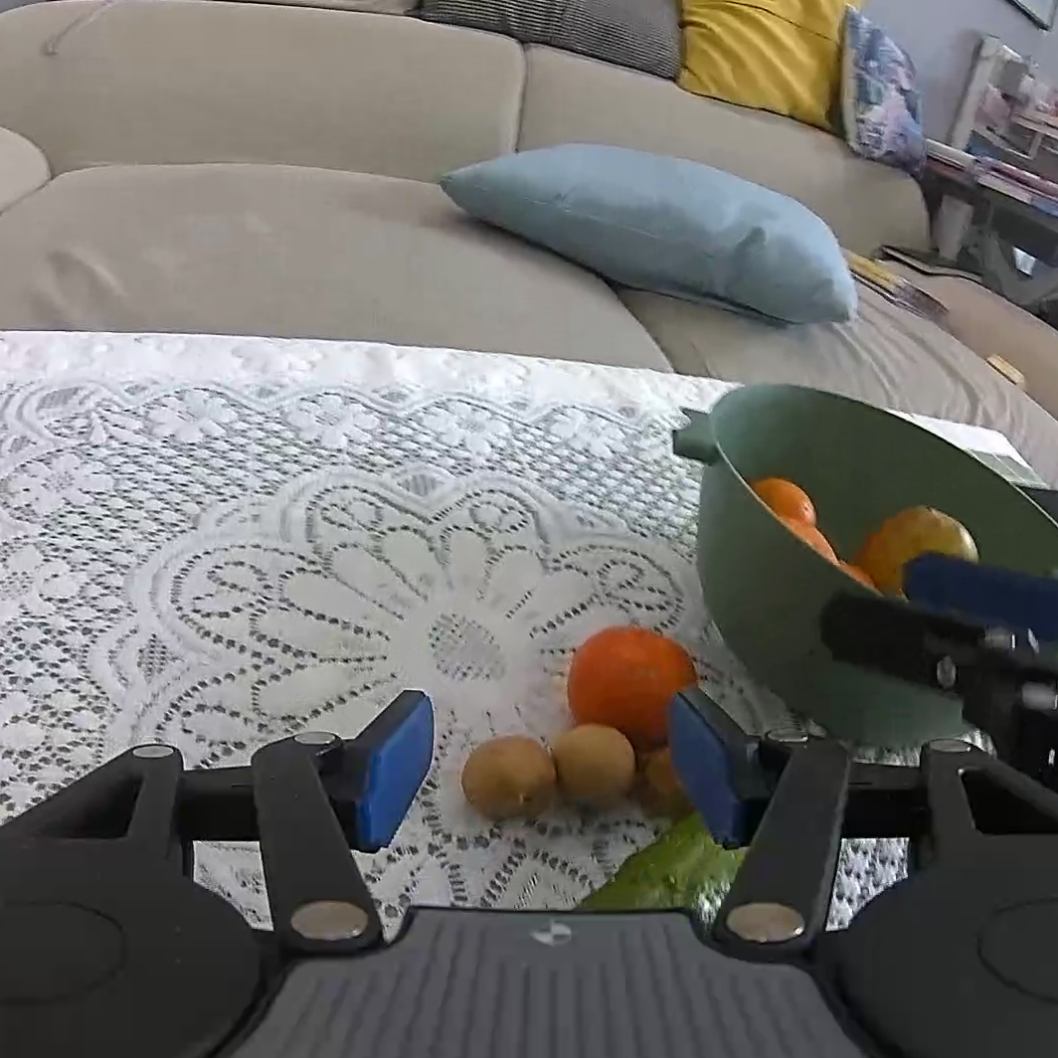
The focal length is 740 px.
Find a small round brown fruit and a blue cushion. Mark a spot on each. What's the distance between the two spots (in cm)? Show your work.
Small round brown fruit: pixel (509, 778), depth ≈ 20.3 cm
Blue cushion: pixel (670, 226), depth ≈ 70.9 cm
Offset in the image plane ≈ 40.4 cm
Depth offset = 70.9 − 20.3 = 50.6 cm
Straight-line distance = √(offset in the image plane² + depth offset²) = √(40.4² + 50.6²) = 64.7 cm
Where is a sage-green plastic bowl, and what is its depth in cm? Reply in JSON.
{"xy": [863, 463], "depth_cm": 37.3}
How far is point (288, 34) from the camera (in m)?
0.92
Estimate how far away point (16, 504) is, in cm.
26.5
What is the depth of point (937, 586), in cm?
19.3
